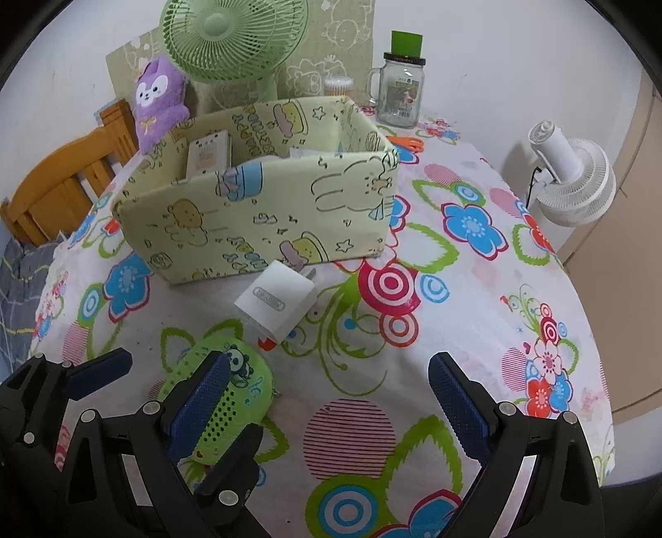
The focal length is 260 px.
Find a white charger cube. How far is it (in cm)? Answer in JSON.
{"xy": [279, 297], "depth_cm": 16.9}
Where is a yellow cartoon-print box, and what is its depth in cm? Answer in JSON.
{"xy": [322, 206], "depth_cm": 15.6}
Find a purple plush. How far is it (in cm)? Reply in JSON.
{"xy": [157, 120], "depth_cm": 33.4}
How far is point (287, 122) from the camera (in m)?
0.230
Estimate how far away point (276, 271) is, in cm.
18.1
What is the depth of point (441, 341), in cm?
17.4
